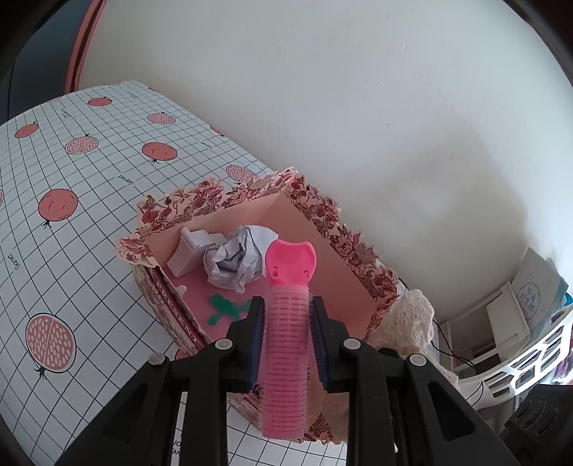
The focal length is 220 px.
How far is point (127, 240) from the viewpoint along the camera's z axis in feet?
0.439

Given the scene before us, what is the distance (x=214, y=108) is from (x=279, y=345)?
62.8 centimetres

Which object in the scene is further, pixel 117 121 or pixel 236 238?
pixel 117 121

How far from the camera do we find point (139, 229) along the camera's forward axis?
151 mm

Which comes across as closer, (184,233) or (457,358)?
(184,233)

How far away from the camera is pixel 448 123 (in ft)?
1.169

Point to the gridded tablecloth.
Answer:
(89, 215)

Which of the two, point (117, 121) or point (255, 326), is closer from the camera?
point (255, 326)

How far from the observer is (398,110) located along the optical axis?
0.393 m

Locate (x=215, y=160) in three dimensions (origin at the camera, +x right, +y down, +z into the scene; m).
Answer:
(-0.145, -0.150, 0.419)

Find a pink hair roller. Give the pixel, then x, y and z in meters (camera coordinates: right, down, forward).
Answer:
(286, 344), at (0.000, 0.053, 0.095)

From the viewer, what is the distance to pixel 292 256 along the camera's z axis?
0.372ft

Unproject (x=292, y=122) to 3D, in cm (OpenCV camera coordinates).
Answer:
(1.6, -27.1, 49.2)

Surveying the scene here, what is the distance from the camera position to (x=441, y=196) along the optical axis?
445mm

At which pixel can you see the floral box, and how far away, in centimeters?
[344, 233], 29.9 centimeters

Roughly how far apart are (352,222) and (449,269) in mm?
340

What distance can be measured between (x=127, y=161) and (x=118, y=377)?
32.3cm

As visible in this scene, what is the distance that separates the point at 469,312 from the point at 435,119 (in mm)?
623

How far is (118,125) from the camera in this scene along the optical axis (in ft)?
1.053

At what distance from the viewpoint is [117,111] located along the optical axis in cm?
34.4
